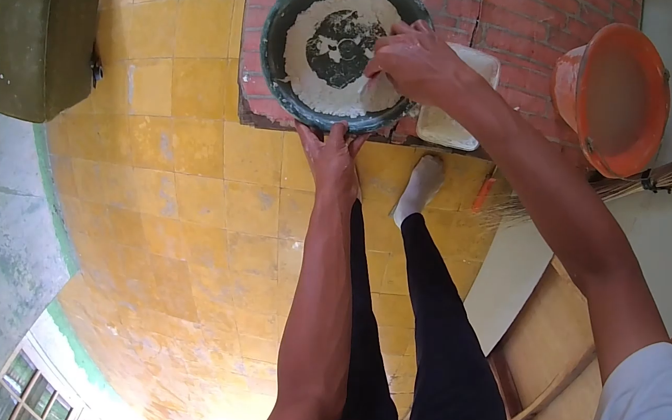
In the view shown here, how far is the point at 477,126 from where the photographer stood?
298 mm

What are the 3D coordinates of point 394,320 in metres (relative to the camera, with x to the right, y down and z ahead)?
(0.242, 0.470, 1.290)

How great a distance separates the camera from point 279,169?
1010mm

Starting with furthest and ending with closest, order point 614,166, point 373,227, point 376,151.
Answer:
point 373,227, point 376,151, point 614,166

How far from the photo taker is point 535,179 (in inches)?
10.36

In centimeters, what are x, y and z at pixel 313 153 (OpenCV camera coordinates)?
(-3.1, -7.9, 44.4)

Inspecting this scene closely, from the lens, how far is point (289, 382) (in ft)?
1.016

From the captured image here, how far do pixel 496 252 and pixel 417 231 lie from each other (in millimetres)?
366

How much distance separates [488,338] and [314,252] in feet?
3.066

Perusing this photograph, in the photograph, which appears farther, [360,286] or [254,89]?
[360,286]

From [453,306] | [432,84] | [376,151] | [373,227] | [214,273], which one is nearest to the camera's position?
[432,84]

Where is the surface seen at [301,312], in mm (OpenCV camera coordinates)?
(-42, 121, 361)

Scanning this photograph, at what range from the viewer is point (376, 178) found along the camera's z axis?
99.5cm

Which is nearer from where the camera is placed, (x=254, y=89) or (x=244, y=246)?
(x=254, y=89)

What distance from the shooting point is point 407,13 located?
1.365ft

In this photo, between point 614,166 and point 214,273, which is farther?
point 214,273

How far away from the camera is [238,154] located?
0.985 meters

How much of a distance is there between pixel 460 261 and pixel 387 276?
28.8 centimetres

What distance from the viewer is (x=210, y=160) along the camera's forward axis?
100.6 centimetres

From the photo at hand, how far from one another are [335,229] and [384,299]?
928 millimetres

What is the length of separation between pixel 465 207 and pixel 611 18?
779 mm

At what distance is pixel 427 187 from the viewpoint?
99.8 cm

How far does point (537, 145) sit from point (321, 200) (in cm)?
26.6
